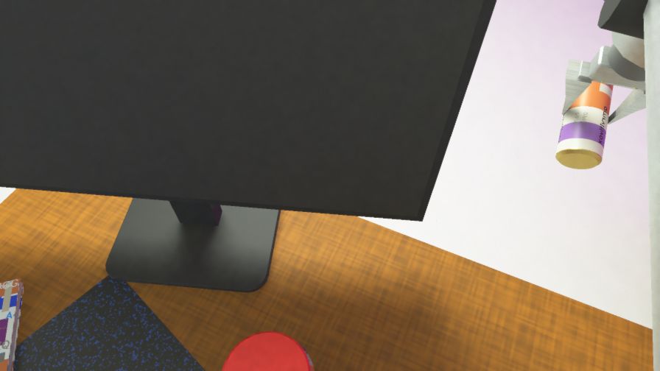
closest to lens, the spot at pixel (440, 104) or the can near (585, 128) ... The spot at pixel (440, 104)
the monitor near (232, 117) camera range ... 43.3 cm
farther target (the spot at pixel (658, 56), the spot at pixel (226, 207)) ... The spot at pixel (226, 207)
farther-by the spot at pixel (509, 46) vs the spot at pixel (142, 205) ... 135.3 cm
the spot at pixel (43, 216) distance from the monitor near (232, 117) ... 40.6 cm
